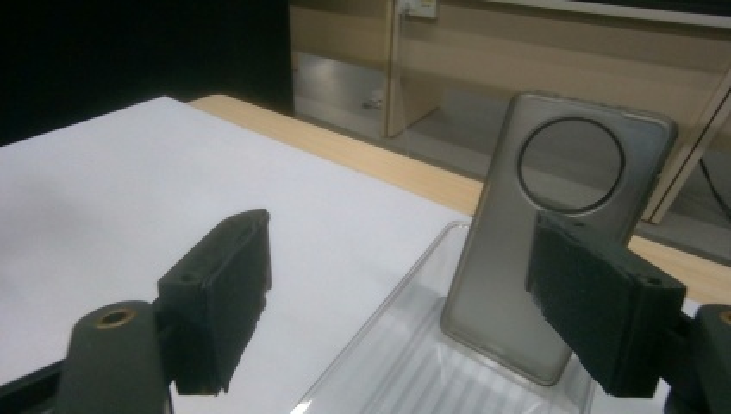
**Question:** Where in the image do you see a grey phone case, and how far from the camera (in millimetres)? Return JSON.
**Answer:** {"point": [500, 257], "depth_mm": 234}

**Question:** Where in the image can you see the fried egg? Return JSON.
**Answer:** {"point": null}

